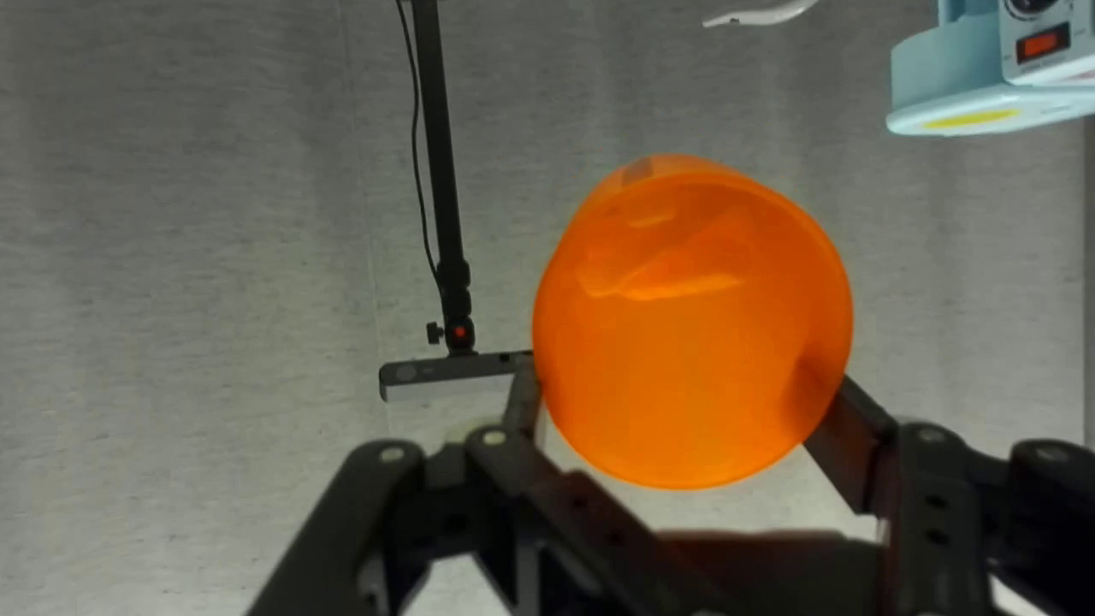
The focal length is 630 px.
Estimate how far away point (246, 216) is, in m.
0.983
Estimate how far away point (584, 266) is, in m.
0.149
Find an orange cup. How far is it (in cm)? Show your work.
Pixel: (693, 377)
Opposite edges: (615, 477), (765, 186)
Apparent size = √((765 − 615)² + (477 − 186)²) = 327 px
Physical size ≈ 8.3 cm
Distance = focal length × physical size / apparent size = 630 × 8.3 / 327 = 16.0 cm
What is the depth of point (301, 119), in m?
0.985
